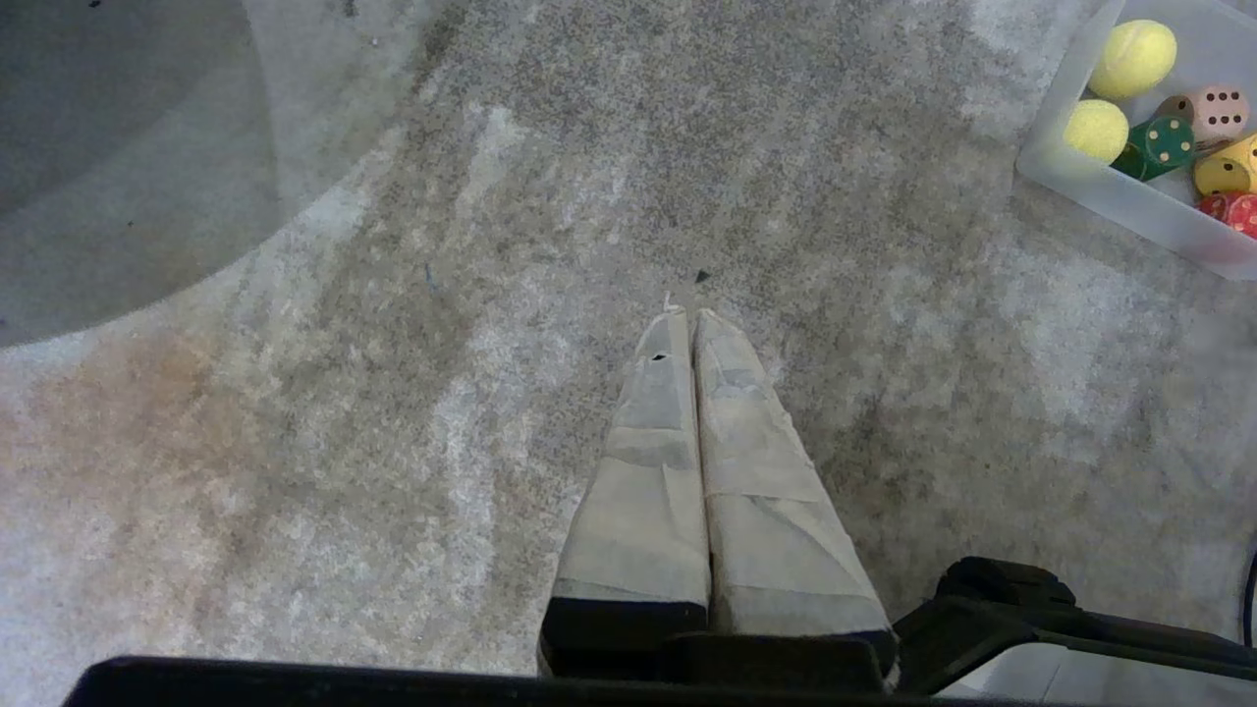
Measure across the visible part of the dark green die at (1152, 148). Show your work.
Real span ≈ 4.7 cm
Edges: (1141, 123), (1163, 173)
Span in the image = √((1163 − 1141)² + (173 − 123)²) = 55 px
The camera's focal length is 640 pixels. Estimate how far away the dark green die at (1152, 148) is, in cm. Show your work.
Depth = focal length × real span ÷ span in the image = 640 × 4.7 ÷ 55 = 54.7 cm
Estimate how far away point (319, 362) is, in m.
0.569
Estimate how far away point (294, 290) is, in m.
0.571
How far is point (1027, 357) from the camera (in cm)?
59.2
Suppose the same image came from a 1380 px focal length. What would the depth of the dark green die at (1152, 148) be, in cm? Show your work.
Depth = focal length × real span ÷ span in the image = 1380 × 4.7 ÷ 55 = 117.9 cm
